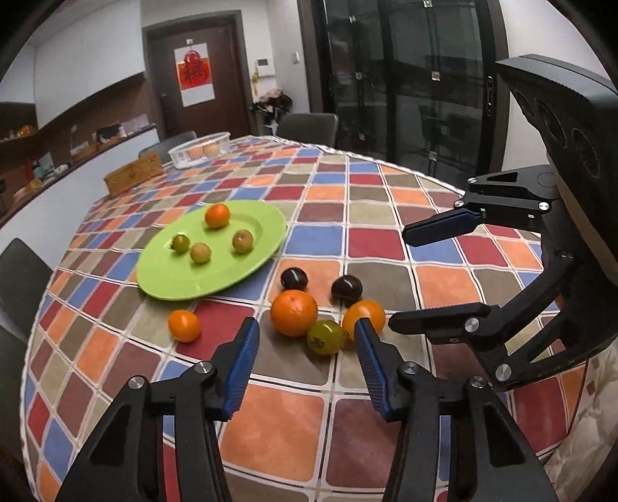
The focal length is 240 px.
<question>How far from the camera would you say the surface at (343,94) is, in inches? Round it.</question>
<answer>About 60 inches.</answer>
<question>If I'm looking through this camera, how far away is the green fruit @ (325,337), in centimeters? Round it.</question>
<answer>Somewhere near 17 centimeters.</answer>
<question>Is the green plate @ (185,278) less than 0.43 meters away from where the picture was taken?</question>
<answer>Yes</answer>
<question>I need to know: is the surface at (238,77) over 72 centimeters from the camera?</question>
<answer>Yes</answer>
